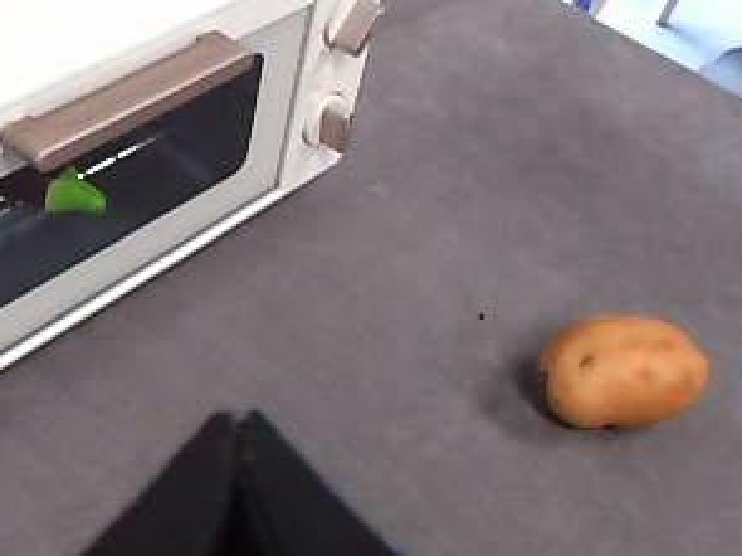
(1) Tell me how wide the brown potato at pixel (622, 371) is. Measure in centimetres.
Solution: Roughly 6.4 cm.
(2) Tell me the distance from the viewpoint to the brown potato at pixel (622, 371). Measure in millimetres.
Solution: I'd say 620 mm.
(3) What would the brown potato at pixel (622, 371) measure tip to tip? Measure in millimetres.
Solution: Best guess, 92 mm.
